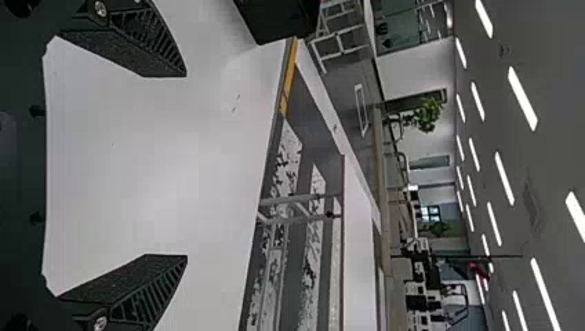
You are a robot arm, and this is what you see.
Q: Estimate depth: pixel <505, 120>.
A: 5.80 m
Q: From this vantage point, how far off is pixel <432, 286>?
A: 8.95 m
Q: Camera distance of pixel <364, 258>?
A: 1.45 m
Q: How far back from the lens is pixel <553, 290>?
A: 4.72 m
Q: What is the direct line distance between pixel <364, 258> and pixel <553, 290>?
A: 5.21 m
